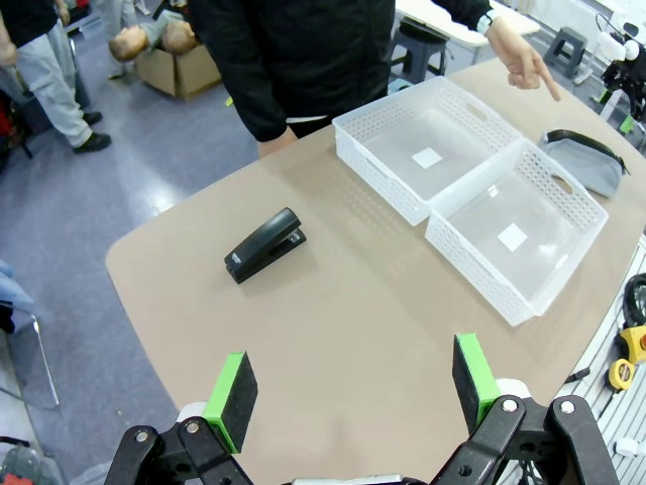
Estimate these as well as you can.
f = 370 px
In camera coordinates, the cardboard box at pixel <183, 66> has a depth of 1888 mm.
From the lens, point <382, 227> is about 554 mm away.
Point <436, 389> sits 429 mm from the camera.
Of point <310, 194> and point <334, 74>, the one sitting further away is point <334, 74>.
